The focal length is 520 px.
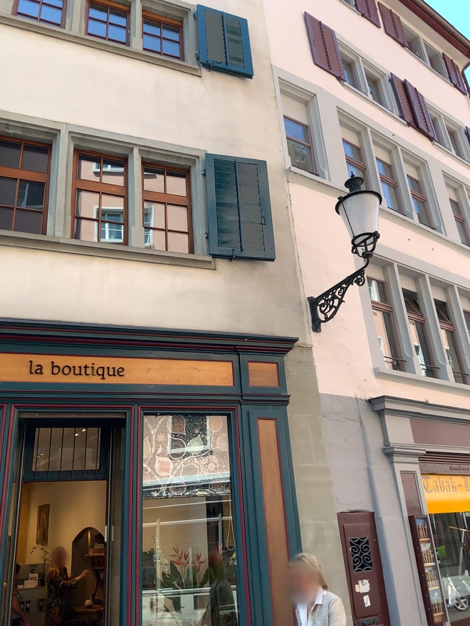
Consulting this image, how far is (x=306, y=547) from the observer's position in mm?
4801

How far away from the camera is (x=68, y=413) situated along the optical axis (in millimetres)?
4484

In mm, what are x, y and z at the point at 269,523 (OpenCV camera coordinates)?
(295, 1880, 4641)

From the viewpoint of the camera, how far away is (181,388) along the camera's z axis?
4.85 m

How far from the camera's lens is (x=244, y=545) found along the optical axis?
4.53 meters

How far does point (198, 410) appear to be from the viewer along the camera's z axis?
490cm

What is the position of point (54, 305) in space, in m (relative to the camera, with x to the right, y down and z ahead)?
(-1.65, -0.05, 4.73)

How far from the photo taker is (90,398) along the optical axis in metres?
4.54

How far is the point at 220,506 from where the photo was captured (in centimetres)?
478

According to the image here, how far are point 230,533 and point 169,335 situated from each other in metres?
1.87

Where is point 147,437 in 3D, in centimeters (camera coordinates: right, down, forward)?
(-79, 113, 466)

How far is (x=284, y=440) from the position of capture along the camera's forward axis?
4.97 metres

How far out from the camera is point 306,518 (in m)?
4.90

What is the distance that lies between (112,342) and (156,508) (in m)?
1.52
